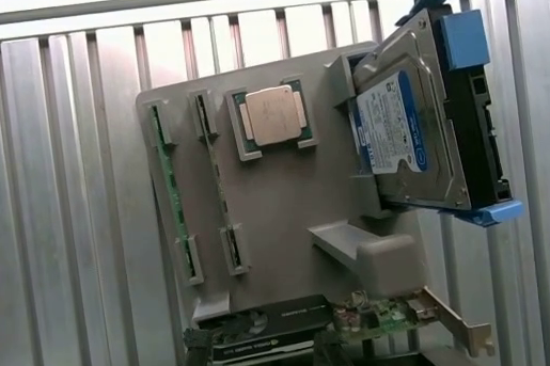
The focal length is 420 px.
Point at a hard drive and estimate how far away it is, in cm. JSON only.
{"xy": [420, 116], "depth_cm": 22.8}
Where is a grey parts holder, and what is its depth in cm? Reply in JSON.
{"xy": [263, 202], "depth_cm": 34.8}
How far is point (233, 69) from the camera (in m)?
0.351
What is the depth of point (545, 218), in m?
0.361
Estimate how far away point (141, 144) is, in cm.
34.8
